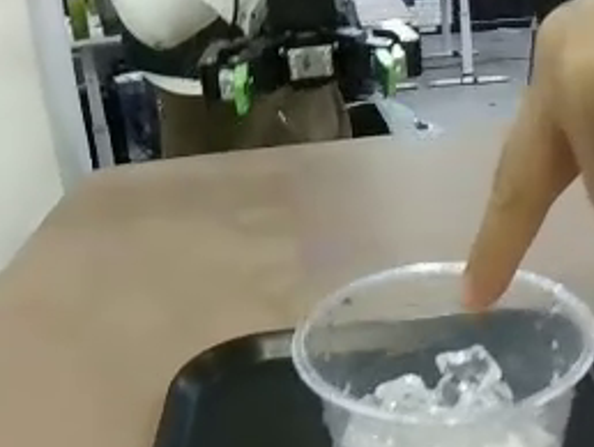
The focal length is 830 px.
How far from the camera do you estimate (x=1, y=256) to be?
1826mm

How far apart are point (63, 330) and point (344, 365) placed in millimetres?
379

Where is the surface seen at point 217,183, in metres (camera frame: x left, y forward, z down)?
(0.081, 0.837, -0.041)

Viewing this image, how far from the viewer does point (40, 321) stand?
60.7 centimetres

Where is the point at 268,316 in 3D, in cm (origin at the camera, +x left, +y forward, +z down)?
(2.0, 57.5, 6.5)

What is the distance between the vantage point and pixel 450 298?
11.00 inches

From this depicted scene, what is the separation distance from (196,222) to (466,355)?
1.636 ft

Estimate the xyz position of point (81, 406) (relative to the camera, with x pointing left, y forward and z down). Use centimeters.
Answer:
(13.5, 49.8, 11.5)

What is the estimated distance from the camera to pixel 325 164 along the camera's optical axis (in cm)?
85.7

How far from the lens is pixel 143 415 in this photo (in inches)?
18.90

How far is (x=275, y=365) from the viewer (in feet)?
1.701

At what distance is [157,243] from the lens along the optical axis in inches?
28.17

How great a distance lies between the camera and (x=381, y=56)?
52.6cm

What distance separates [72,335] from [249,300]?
0.132 meters

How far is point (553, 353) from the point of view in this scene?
249 millimetres
